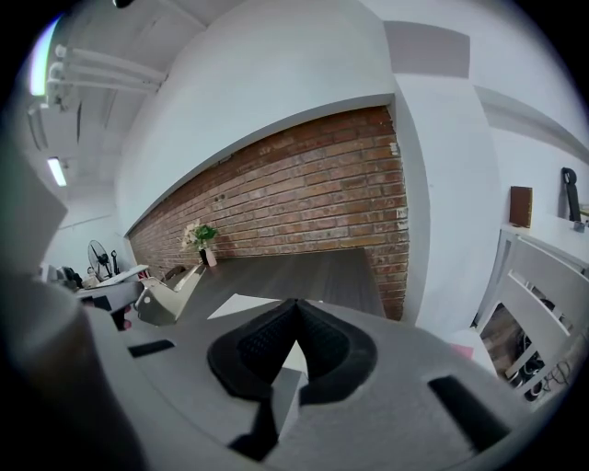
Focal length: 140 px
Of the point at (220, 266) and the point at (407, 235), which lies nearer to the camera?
The point at (407, 235).

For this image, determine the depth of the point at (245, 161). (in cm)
76.8 cm.

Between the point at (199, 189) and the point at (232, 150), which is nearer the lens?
The point at (232, 150).

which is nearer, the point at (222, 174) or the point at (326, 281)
The point at (326, 281).

